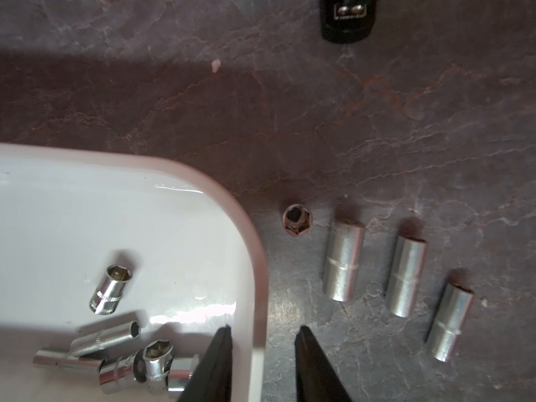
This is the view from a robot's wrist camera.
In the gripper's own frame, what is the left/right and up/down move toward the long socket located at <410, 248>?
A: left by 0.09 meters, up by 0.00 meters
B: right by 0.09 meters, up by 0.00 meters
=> B: right by 0.09 meters, up by 0.00 meters
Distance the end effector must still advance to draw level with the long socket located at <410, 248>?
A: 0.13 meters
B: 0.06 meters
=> B: 0.06 meters
